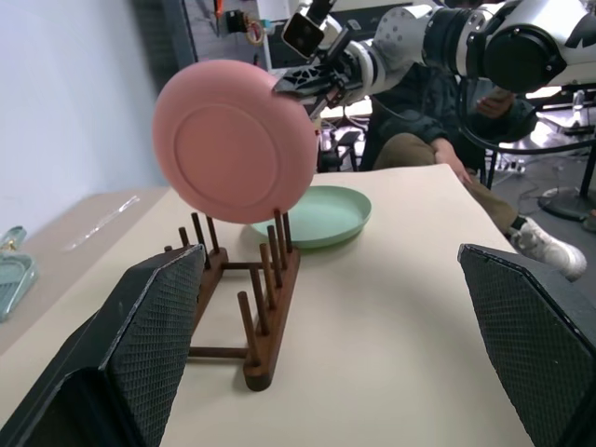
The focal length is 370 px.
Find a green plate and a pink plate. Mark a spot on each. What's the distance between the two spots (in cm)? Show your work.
Green plate: at (330, 214), depth ≈ 58.3 cm
Pink plate: at (235, 143), depth ≈ 37.2 cm
Difference across the image ≈ 13.2 cm
Depth difference = 58.3 − 37.2 = 21.1 cm
Straight-line distance = √(difference across the image² + depth difference²) = √(13.2² + 21.1²) = 24.9 cm
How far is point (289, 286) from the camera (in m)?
0.407
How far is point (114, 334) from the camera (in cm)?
6.1
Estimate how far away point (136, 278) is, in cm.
7.4
